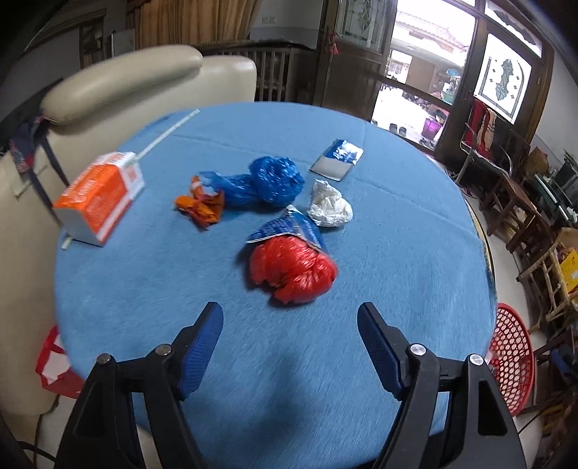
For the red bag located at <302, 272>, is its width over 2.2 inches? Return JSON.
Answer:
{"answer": true}
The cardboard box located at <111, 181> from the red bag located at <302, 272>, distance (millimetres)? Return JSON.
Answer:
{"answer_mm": 270}
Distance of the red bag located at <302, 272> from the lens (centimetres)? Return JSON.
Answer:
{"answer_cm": 18.7}
